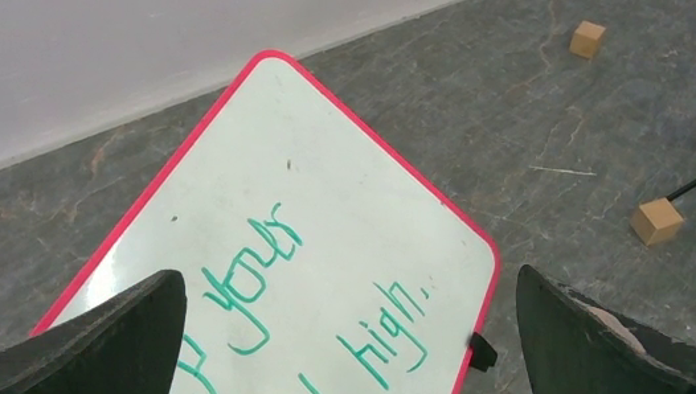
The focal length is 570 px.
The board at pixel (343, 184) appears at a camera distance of 44 cm.
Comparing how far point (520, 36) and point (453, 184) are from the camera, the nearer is point (453, 184).
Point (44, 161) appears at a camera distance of 66 cm.
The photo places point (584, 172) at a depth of 60 cm.
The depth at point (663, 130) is 63 cm.
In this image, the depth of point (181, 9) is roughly 66 cm.
